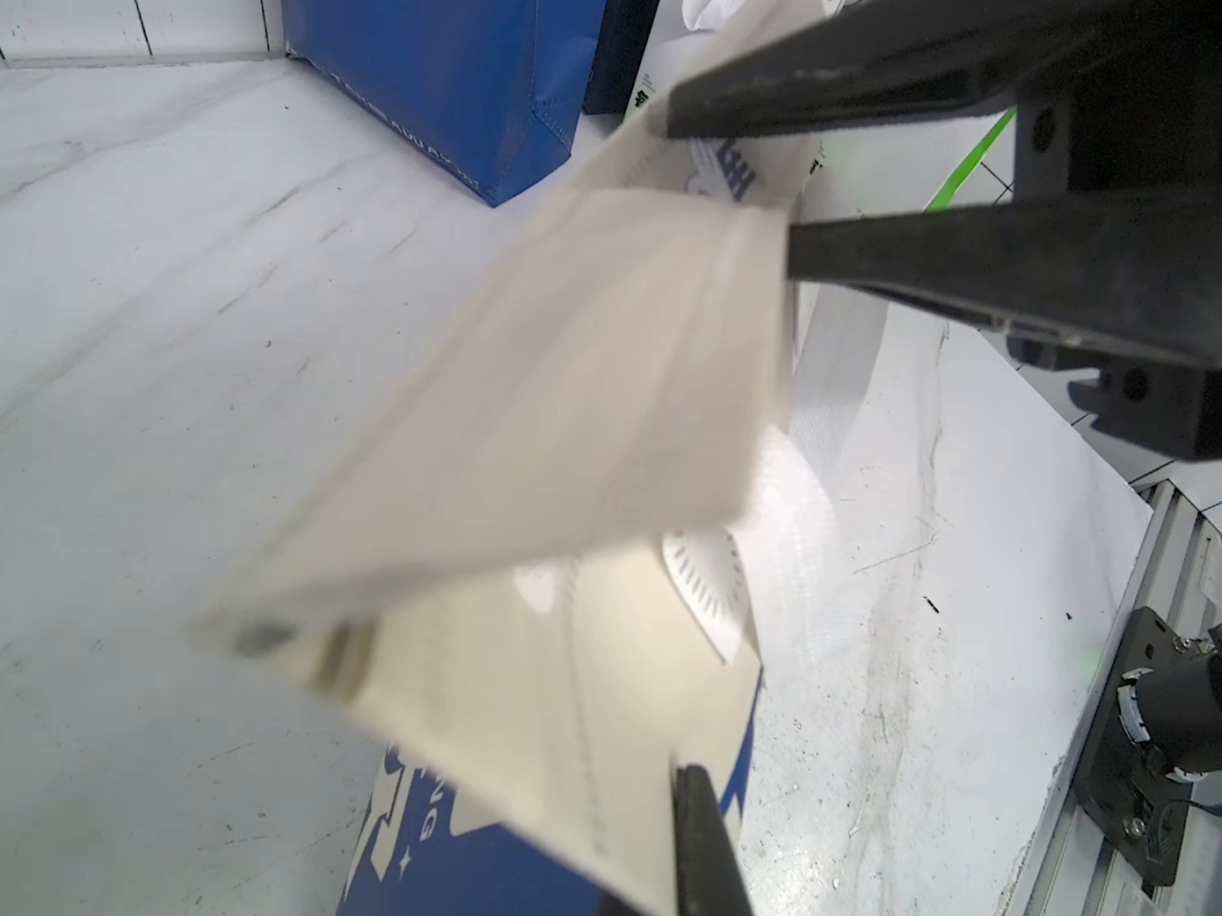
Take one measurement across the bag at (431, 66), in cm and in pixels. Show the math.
Real span ≈ 19.0 cm
Opposite edges: (315, 66), (589, 66)
Apparent span = 589 − 315 = 274 px
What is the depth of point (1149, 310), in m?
0.08
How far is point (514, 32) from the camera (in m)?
0.35
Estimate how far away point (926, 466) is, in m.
0.51
